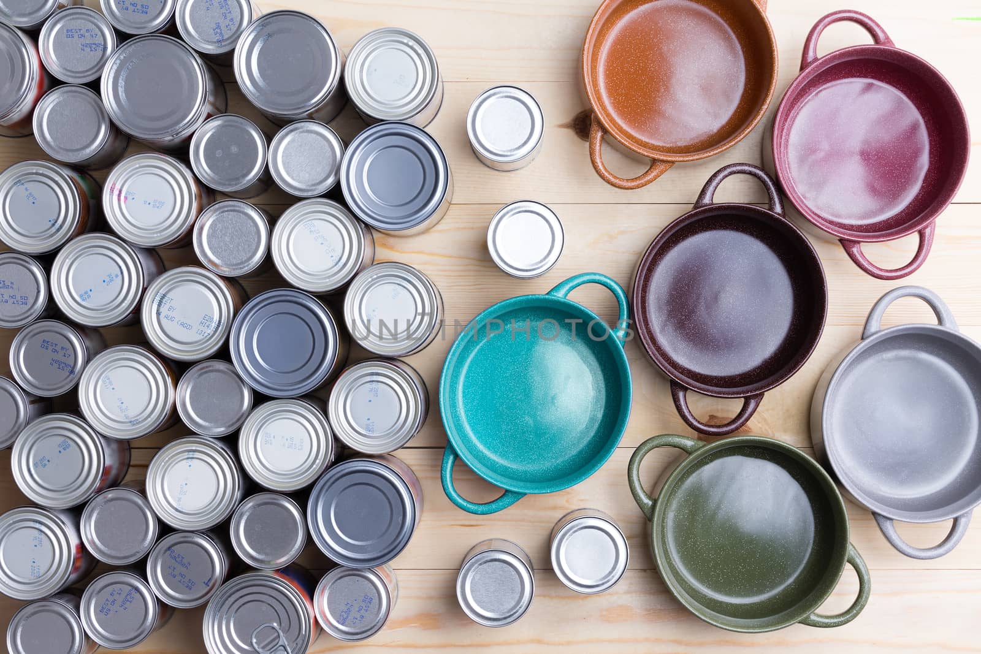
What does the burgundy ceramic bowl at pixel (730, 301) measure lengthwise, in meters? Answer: 0.213 meters end to end.
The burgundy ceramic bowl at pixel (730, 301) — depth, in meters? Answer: Maybe 0.509 meters.
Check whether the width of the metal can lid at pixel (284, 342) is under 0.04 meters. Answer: No.
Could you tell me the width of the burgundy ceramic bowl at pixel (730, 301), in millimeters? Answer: I'd estimate 152 millimeters.
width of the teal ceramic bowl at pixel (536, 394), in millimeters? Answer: Looks like 149 millimeters.
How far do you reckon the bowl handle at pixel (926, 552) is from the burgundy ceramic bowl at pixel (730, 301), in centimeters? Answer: Approximately 23.1 centimeters.
